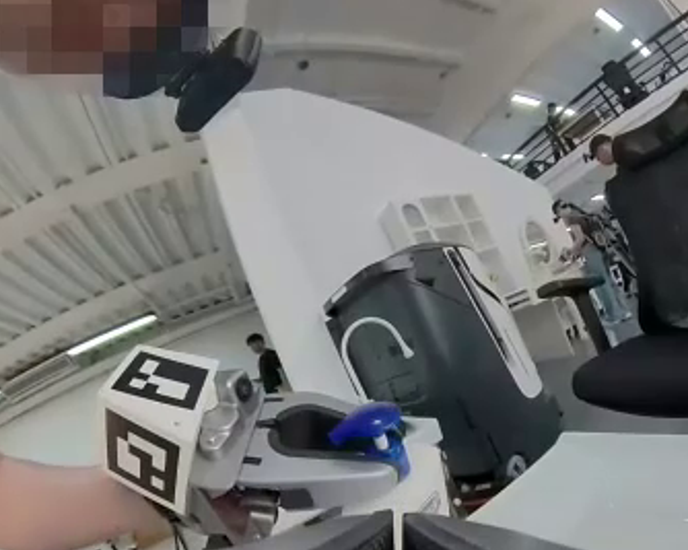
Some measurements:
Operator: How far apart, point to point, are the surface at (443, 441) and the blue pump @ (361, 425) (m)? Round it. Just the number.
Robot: 1.0
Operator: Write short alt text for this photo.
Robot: A tilted wide-angle view of a large indoor workspace with a gripper device, furniture and a few people in the background.
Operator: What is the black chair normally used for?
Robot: Sitting on
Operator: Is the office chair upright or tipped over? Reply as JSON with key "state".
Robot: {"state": "upright"}
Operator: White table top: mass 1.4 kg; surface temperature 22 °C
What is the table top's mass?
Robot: 1.4 kg
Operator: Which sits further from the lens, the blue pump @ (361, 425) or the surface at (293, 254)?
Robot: surface at (293, 254)
